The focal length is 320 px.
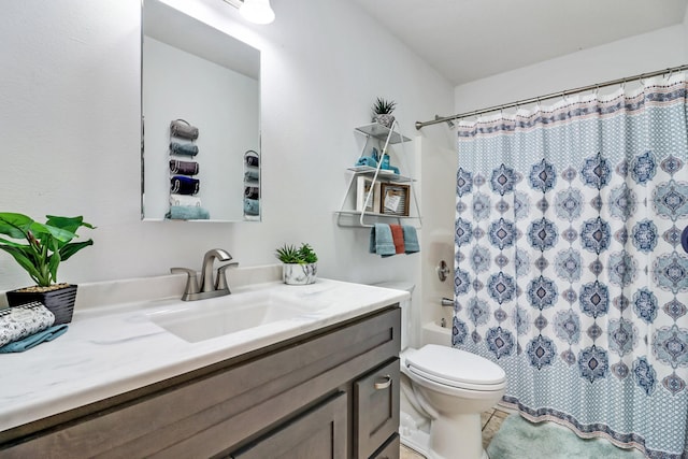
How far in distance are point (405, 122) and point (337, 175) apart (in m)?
0.84

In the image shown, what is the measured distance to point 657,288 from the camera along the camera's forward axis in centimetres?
154

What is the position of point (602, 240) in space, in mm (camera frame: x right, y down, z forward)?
(1352, 56, 1685)

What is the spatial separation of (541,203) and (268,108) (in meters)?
1.58

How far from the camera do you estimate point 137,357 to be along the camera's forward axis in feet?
1.88

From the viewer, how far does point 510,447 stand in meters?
1.65

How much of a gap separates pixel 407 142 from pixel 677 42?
5.78ft

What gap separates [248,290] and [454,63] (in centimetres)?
238

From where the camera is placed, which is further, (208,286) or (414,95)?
(414,95)

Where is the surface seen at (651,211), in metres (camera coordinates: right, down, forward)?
(1.49, -0.09, 1.56)

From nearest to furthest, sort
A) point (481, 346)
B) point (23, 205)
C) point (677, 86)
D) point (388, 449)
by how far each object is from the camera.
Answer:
point (23, 205), point (388, 449), point (677, 86), point (481, 346)

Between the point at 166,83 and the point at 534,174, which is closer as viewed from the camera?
the point at 166,83

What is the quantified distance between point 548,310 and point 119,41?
228 centimetres

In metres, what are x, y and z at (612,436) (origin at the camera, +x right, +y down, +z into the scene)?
(1.37, 1.06, 1.65)

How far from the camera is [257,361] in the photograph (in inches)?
26.3

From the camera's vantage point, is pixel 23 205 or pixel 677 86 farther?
pixel 677 86

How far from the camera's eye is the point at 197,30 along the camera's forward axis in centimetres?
114

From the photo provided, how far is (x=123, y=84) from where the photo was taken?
98cm

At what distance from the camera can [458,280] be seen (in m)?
2.12

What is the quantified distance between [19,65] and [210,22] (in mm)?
608

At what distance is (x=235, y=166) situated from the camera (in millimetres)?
1247

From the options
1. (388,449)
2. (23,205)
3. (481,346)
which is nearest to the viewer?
(23,205)

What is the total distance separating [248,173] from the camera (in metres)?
1.28
